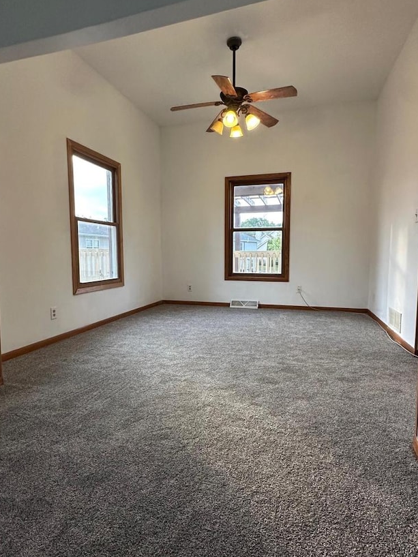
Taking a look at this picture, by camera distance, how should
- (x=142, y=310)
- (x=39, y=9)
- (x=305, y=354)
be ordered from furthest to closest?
(x=142, y=310), (x=305, y=354), (x=39, y=9)

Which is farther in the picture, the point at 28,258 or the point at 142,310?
the point at 142,310

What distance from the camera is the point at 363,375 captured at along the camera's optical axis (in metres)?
2.43

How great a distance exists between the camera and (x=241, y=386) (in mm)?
2238

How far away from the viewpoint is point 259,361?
275 centimetres

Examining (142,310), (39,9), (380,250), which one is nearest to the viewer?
(39,9)

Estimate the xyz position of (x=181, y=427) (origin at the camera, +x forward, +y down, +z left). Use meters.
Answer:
(1.71, 0.79, 0.14)

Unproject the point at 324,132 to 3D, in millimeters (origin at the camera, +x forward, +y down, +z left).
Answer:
(5014, -2253, -1780)

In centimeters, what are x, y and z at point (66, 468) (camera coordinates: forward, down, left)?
(137, 81, 61)

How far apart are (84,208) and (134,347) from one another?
1884 millimetres

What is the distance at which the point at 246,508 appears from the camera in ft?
3.77

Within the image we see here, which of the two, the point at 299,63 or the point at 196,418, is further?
the point at 299,63

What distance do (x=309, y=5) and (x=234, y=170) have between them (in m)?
2.67

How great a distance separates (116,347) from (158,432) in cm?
167

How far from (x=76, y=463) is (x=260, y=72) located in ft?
14.4

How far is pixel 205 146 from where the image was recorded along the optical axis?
552cm

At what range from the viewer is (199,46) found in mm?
3412

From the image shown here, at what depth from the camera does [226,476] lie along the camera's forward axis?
1.32 metres

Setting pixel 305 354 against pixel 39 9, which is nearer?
pixel 39 9

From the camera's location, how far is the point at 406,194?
3309 mm

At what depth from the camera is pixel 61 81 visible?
135 inches

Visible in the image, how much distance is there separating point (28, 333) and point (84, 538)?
2438mm

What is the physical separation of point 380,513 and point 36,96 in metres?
3.95
